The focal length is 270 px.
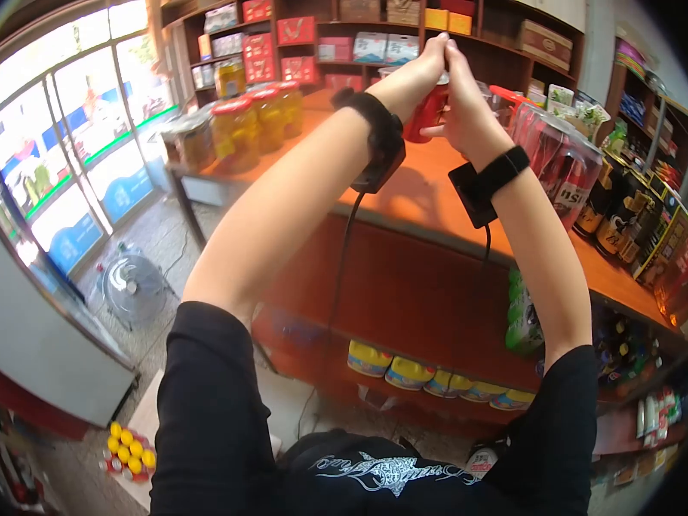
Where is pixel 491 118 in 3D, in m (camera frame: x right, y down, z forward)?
(0.130, -0.120, 0.180)

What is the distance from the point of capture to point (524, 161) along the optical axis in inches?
7.11

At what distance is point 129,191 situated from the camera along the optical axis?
2.188 metres

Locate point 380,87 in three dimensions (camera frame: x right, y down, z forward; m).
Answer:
(0.032, -0.137, 0.181)

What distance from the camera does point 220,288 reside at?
0.169m

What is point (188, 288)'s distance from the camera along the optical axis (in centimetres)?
17.6

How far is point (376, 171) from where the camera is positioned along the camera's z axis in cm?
23.4

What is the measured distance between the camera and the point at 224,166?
1.387 ft

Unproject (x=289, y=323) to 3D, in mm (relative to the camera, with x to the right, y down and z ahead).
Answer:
(-218, 262, 1020)

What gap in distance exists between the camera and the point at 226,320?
16.5 cm

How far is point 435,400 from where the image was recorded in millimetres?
1037

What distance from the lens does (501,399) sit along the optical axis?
28.99 inches

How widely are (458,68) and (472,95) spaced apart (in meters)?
0.034
